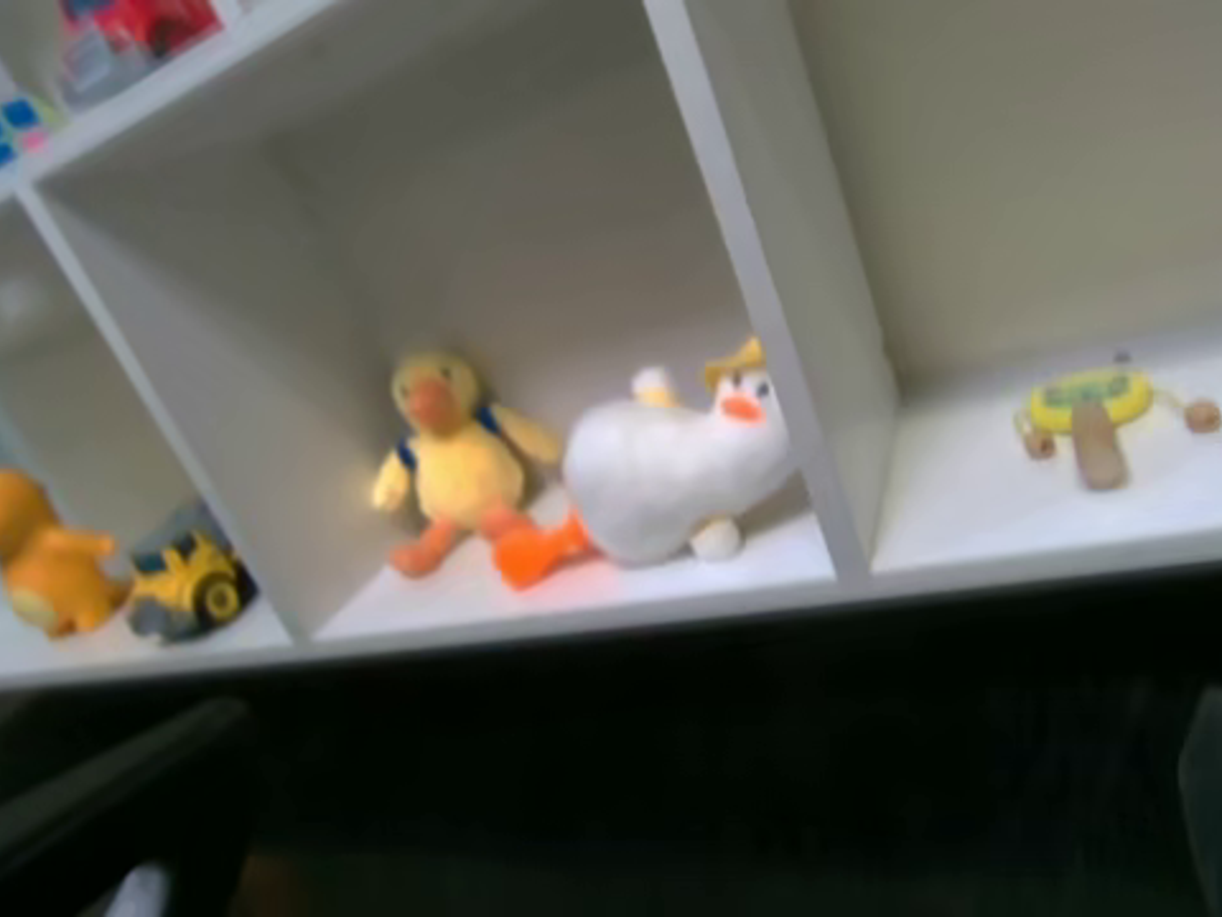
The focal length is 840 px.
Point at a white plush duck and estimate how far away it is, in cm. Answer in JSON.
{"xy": [665, 472], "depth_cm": 36.0}
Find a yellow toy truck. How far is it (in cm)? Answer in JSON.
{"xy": [189, 587], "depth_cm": 51.0}
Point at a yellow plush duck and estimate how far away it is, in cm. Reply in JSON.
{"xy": [449, 459], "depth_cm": 48.6}
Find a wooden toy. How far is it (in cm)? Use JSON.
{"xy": [1103, 413], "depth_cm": 34.7}
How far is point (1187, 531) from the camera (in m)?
0.279
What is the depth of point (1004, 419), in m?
0.399
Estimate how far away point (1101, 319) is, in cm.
43.7
